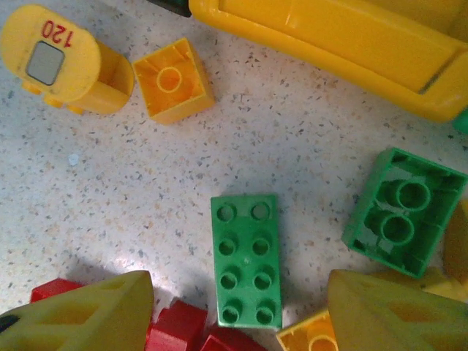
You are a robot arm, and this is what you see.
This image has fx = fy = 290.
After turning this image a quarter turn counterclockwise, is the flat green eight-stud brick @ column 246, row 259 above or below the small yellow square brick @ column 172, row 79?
above
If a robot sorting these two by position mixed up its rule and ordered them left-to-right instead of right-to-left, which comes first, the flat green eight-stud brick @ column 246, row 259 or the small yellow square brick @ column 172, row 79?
the small yellow square brick
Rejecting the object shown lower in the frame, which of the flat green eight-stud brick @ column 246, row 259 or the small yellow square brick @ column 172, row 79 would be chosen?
the small yellow square brick
